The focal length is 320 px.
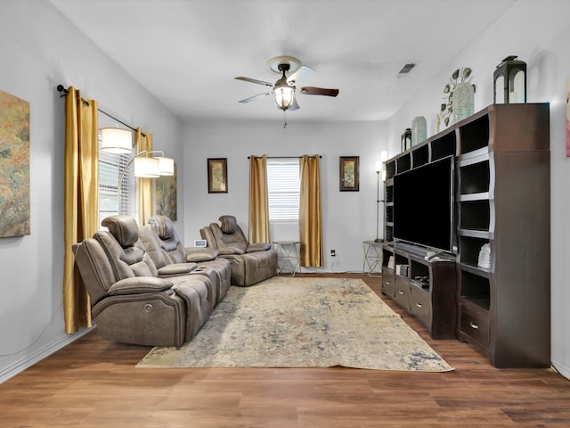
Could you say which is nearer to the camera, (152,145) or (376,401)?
(376,401)

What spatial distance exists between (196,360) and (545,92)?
10.7 feet

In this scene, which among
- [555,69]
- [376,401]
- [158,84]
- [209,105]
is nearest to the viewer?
[376,401]

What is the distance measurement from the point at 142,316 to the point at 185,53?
2.70 m

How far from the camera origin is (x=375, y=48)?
3.34 m

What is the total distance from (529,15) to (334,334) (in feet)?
9.93

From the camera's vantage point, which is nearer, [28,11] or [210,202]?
[28,11]

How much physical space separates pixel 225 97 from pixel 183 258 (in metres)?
2.43

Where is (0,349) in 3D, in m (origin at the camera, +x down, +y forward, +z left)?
(0.91, 2.12, 1.91)

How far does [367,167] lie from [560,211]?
4015 mm

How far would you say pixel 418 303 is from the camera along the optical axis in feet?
10.3

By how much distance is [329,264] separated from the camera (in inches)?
237

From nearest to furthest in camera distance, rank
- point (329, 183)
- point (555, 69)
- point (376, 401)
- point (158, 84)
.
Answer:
1. point (376, 401)
2. point (555, 69)
3. point (158, 84)
4. point (329, 183)

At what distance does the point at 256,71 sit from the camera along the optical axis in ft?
12.6

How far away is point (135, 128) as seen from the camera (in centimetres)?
406

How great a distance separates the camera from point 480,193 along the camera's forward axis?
102 inches

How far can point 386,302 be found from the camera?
391cm

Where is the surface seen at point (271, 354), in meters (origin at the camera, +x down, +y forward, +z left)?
(1.10, 2.49, 0.11)

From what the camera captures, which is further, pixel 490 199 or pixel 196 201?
pixel 196 201

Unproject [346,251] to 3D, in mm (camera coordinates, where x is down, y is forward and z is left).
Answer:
(722, 6035, -1164)

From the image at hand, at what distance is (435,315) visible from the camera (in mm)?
2812

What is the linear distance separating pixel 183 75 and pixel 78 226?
225cm

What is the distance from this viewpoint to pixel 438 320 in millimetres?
2805
